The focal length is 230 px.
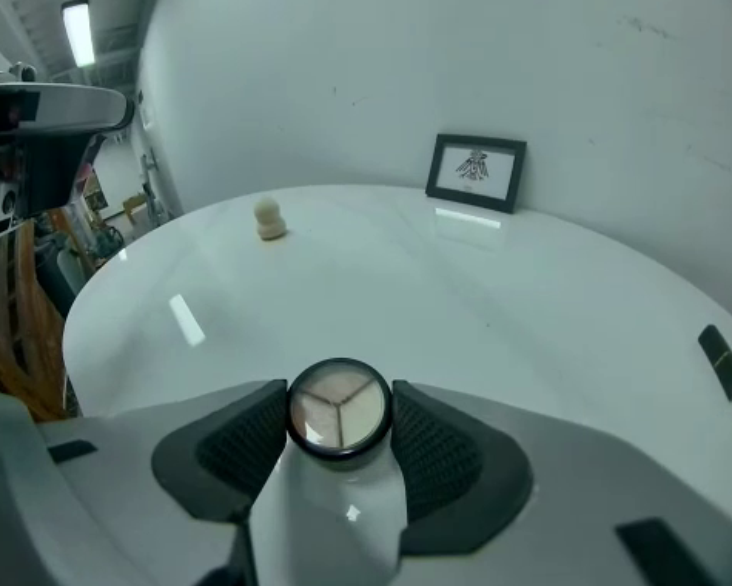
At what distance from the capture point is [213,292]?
0.679 ft

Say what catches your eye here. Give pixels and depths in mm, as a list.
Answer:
- compact [338,410]: 96 mm

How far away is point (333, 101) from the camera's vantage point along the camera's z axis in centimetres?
43.4

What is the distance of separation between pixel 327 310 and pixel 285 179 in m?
0.67

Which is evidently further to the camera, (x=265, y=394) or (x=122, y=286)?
(x=122, y=286)

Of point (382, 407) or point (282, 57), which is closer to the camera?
point (382, 407)

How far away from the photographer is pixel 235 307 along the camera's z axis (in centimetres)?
19.0

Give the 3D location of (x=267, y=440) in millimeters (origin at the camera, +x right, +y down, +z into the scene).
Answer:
(-38, 61, 83)

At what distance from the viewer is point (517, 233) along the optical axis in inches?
10.91

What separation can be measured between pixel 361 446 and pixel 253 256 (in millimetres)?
241

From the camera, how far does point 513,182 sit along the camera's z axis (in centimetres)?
31.1

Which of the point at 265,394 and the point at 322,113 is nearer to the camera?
the point at 265,394

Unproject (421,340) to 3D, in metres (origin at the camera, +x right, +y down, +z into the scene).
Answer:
(0.038, 0.033, 0.160)

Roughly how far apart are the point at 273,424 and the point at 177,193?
2.67m

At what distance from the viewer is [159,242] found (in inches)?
12.46

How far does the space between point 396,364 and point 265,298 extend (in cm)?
12.8

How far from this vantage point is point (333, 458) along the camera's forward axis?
3.40 inches

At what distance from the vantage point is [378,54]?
0.32m
